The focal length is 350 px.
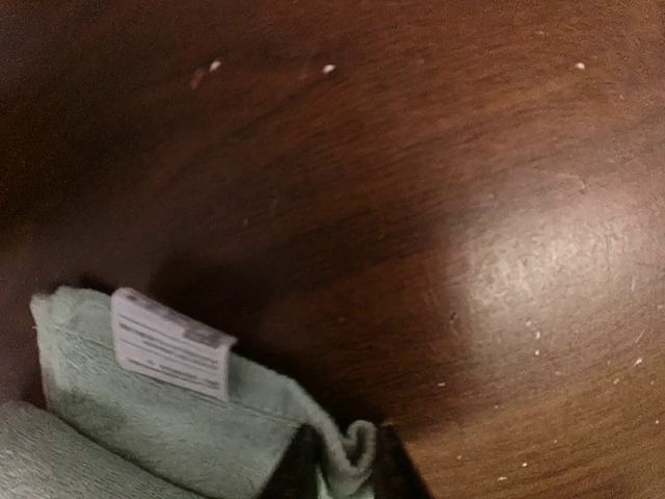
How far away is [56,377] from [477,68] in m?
0.162

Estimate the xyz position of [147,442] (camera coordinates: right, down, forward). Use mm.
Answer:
(-67, 63, 97)

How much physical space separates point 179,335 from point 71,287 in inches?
1.97

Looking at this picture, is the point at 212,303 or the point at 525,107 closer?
the point at 525,107

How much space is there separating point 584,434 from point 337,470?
3.50 inches

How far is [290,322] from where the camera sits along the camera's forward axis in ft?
0.277

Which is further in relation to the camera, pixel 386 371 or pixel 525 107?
pixel 386 371

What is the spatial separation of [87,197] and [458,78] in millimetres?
96

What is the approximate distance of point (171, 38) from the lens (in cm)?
6.2

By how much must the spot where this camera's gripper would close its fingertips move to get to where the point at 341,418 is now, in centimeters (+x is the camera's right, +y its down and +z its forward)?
(-0.1, -0.7, 0.2)

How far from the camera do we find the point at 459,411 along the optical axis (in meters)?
0.091

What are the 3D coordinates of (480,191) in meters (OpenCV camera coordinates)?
(0.030, -0.014, 0.069)

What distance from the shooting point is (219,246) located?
79 millimetres

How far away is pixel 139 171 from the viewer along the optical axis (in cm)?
7.4

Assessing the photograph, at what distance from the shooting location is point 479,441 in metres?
0.095

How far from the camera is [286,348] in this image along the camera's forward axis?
0.286 ft

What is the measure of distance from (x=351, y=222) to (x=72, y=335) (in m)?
0.098

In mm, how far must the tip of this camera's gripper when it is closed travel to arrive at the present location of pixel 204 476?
54

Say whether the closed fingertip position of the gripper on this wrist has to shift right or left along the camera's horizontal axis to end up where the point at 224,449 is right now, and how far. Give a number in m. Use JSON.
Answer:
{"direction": "left", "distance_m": 0.038}

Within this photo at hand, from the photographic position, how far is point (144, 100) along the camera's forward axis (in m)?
0.068

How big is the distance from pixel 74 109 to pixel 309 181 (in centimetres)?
6.9

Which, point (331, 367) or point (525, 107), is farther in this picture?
point (331, 367)

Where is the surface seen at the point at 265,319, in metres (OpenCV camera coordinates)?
(-0.019, 0.015, 0.085)

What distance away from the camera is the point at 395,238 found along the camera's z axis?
0.075 m

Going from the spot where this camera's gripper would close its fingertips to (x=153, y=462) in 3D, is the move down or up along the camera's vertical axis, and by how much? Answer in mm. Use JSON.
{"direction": "down", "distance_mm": 20}
